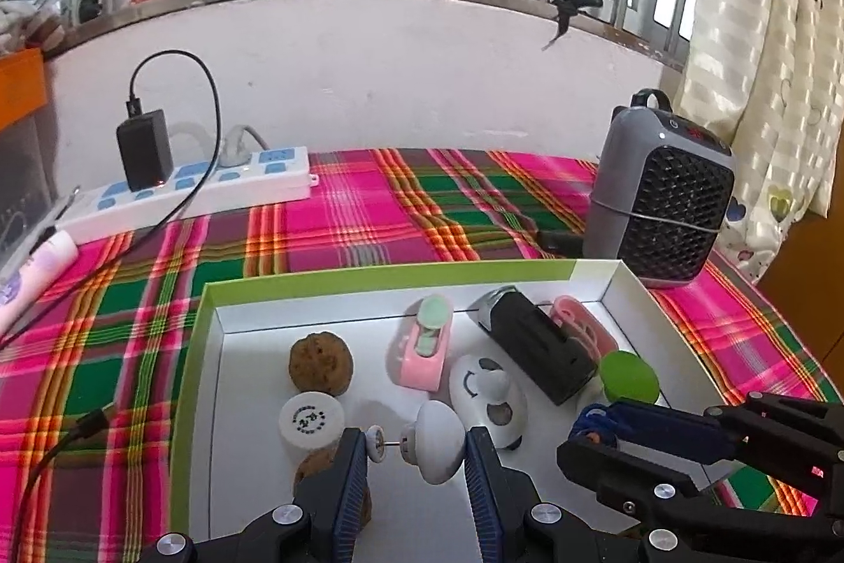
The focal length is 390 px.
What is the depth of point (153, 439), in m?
0.146
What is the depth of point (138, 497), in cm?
12.7
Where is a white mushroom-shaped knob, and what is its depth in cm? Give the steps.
Pixel: (437, 440)
Edges: (417, 414), (457, 471)
Size in the image = √((457 − 417)² + (471 − 414)²) = 70 px
Actual size ≈ 2.0 cm
Depth = focal length × actual size ÷ size in the image = 390 × 2.0 ÷ 70 = 11.1 cm
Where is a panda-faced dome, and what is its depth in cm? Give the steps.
Pixel: (488, 393)
Edges: (450, 369), (525, 429)
Size in the image = √((525 − 450)² + (429 − 369)²) = 96 px
Actual size ≈ 4.1 cm
Depth = focal length × actual size ÷ size in the image = 390 × 4.1 ÷ 96 = 16.7 cm
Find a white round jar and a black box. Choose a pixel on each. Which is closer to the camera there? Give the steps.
White round jar: pixel (311, 417), depth ≈ 14.5 cm
Black box: pixel (538, 345), depth ≈ 18.5 cm
Compare the depths: 14.5 < 18.5
Closer: white round jar
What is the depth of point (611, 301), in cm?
23.2
